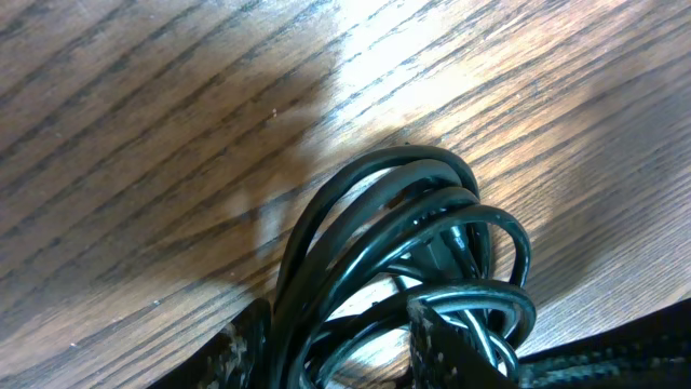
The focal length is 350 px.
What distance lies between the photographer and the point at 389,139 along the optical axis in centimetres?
9.9

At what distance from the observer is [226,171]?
8.9cm

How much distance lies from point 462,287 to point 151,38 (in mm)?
101

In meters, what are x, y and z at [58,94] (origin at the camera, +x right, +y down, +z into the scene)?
(-0.061, -0.021, 0.074)

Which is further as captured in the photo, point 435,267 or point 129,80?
point 435,267

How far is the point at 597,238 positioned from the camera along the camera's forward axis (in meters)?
0.141

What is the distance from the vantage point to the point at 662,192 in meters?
0.142

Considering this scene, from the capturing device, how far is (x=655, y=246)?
155 mm

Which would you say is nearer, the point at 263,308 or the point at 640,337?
the point at 263,308

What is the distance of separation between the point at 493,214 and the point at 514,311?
0.033 meters

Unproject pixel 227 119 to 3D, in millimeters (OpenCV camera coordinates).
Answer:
(-29, -18, 85)

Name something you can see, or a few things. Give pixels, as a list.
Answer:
- cables (377,205)

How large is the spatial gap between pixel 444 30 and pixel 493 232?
0.071 m

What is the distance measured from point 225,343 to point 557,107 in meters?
0.116

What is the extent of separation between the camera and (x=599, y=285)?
154mm

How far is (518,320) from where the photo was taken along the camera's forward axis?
116 millimetres

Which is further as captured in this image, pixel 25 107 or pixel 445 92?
pixel 445 92

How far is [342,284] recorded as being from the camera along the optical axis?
93mm
